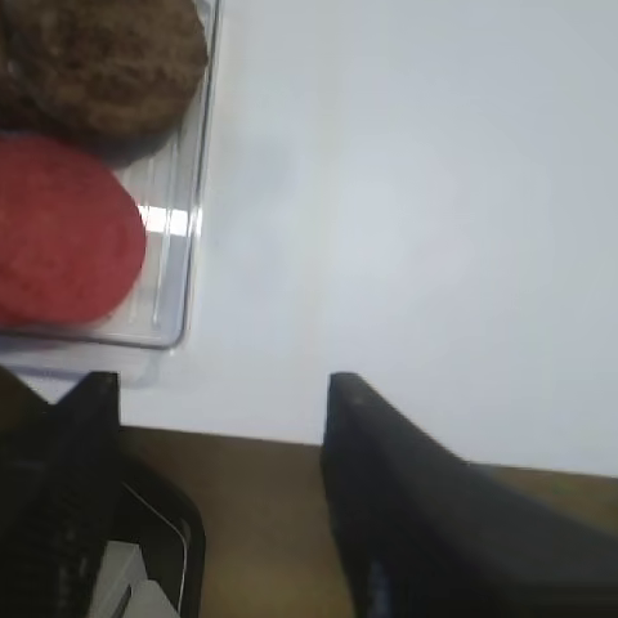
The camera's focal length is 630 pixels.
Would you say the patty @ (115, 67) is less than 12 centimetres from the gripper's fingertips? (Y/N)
N

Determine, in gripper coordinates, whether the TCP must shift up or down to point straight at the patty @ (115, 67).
up

